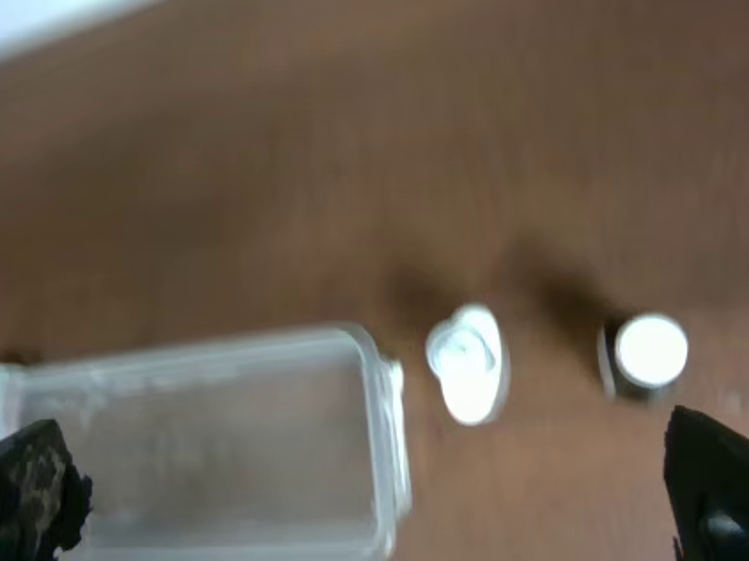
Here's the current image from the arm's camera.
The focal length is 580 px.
distance left right from fingers to the container at (x=232, y=434), in cm? Tell me briefly.

8.9 cm left to line up with the container at (x=232, y=434).

The container at (x=232, y=434) is how far from the camera, in cm? Tell me briefly.

Somewhere near 45.2 cm.

